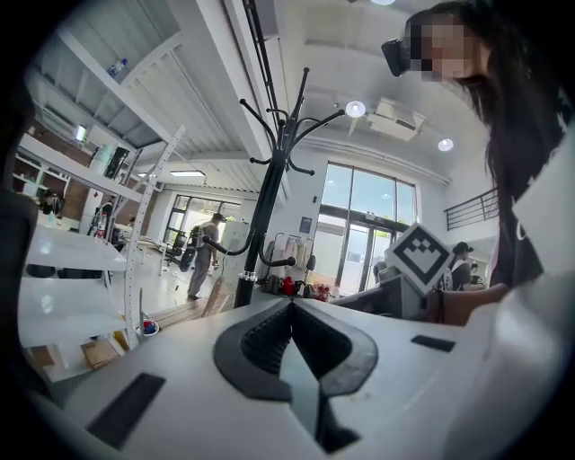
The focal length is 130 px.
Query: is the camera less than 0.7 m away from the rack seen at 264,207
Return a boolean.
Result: true
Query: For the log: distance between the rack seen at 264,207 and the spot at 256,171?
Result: approximately 283.1 cm
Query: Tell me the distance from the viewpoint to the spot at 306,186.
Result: approximately 396.6 cm
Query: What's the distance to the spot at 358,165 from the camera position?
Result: approximately 416.6 cm
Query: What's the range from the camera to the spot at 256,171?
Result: approximately 283.4 cm
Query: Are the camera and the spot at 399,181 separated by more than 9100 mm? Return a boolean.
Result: false
